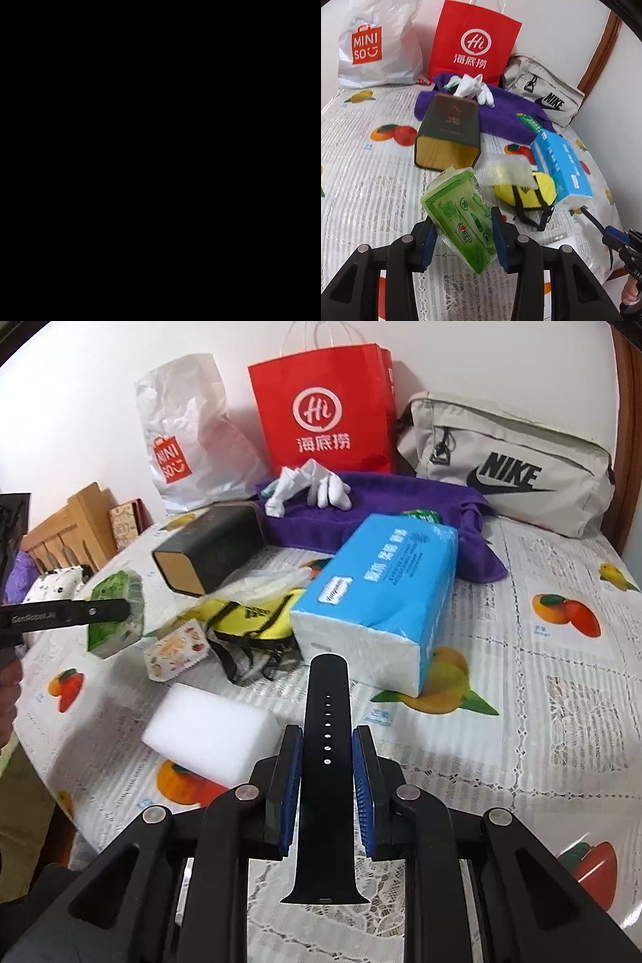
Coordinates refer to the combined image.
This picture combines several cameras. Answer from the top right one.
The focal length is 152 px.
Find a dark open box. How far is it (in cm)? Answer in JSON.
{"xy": [448, 138], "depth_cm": 17.1}
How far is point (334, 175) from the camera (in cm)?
15.9
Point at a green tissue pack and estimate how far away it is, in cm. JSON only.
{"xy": [461, 217], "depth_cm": 10.0}
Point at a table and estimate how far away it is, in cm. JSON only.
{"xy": [343, 173], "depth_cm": 16.6}
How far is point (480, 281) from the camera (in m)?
0.139
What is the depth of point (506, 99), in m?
0.427
